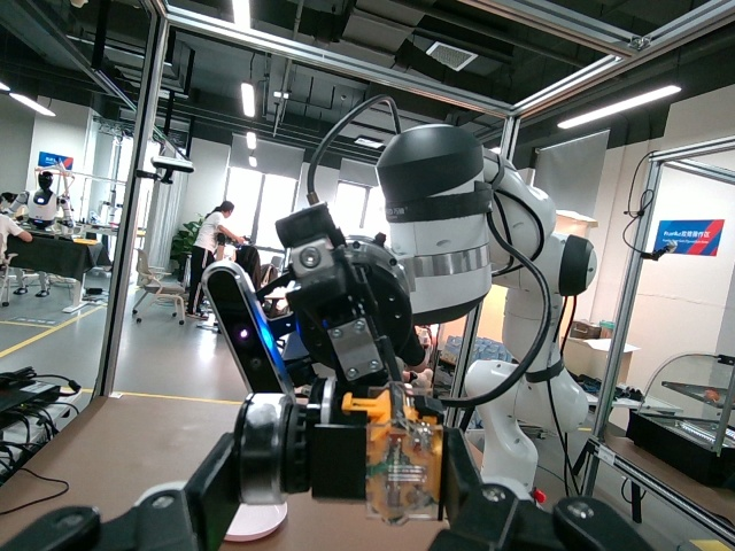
range offset the spot at 701,366 behind the switch at pixel 401,465	155.7 cm.
the spot at 32,476 camera distance	91.1 cm.
the spot at 310,53 depth from viewpoint	145.7 cm.
